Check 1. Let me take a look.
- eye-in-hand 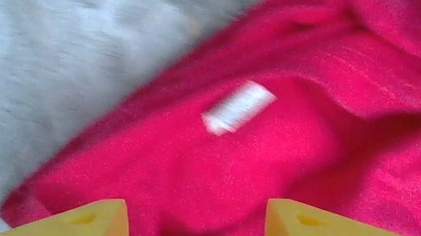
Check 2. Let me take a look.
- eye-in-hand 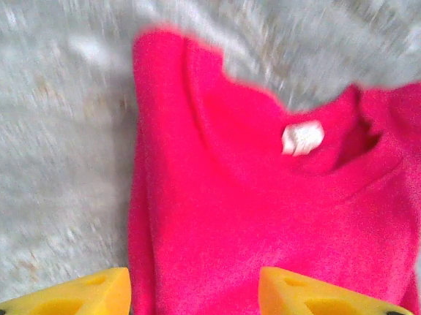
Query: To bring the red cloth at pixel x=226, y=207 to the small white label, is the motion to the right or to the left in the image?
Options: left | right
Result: right
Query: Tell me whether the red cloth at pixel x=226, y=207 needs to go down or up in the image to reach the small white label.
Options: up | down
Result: up
